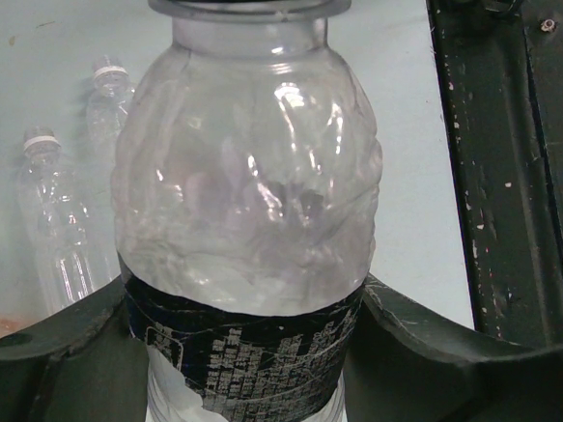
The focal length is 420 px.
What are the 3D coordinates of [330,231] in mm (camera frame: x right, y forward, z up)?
(8, 73, -4)

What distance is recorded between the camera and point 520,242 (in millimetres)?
323

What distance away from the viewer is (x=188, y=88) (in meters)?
0.069

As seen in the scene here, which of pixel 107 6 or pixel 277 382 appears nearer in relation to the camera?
pixel 277 382

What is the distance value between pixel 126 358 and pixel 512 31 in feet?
1.239

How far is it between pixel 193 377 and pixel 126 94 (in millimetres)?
381

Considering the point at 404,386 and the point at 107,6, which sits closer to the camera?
the point at 404,386

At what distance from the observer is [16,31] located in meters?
0.446

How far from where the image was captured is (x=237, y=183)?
0.224ft

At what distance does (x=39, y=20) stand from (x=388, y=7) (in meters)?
0.371

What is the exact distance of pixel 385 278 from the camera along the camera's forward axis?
0.341 metres

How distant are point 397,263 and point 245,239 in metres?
0.290

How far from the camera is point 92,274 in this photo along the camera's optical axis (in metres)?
0.392

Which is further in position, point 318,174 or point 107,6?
point 107,6

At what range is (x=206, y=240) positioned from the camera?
7.1cm

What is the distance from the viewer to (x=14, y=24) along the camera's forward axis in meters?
0.447

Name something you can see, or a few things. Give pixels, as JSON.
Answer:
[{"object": "dark label band", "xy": [246, 348]}, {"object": "clear bottle", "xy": [246, 190]}]

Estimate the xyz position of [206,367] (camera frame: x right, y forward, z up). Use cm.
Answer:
(-1.5, 8.2, -3.1)
